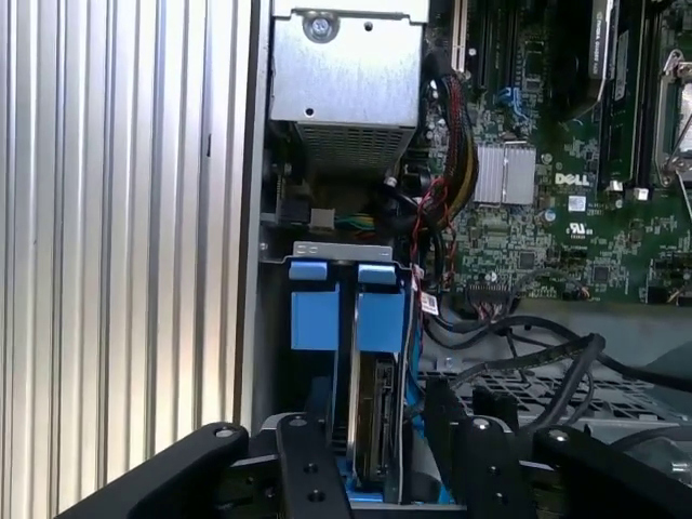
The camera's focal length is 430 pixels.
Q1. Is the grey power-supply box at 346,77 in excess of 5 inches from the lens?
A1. Yes

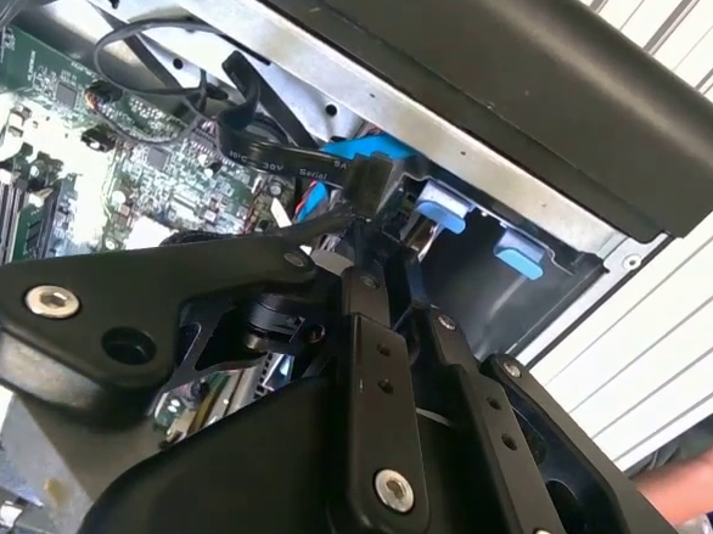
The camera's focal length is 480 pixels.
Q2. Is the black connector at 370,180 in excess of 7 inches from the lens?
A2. No

